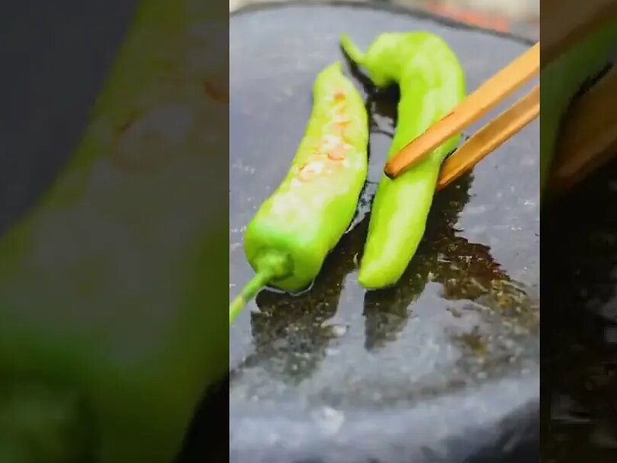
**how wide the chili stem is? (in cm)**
0.6 cm

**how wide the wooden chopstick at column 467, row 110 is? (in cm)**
0.9 cm

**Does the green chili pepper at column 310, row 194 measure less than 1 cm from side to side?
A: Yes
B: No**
B: No

